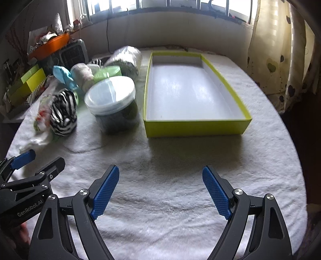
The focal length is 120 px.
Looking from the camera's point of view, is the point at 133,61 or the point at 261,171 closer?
the point at 261,171

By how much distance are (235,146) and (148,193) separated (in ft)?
0.440

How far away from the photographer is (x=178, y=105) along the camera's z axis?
203mm

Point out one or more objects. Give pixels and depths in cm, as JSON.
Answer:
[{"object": "white lid", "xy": [112, 100], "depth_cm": 13.1}, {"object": "white fluffy cover", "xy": [170, 220], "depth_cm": 10.5}]

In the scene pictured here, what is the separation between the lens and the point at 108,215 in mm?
107

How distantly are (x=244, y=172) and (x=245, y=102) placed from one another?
0.537 feet

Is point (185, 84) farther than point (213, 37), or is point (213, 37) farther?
point (213, 37)

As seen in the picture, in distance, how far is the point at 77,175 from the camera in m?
0.135

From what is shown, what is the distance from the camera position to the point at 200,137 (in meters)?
0.164

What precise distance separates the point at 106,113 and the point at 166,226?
0.461 ft

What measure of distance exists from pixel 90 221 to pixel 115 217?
7.5cm

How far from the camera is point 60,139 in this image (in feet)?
0.564

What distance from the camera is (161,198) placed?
120 millimetres

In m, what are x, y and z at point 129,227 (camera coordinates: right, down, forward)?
(-0.032, 0.099, 0.100)

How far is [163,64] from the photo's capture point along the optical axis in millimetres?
310

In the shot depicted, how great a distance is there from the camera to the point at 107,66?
0.673 feet

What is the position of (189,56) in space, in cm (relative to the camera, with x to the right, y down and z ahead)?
(8.8, -23.1, 30.7)

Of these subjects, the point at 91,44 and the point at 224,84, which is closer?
the point at 224,84
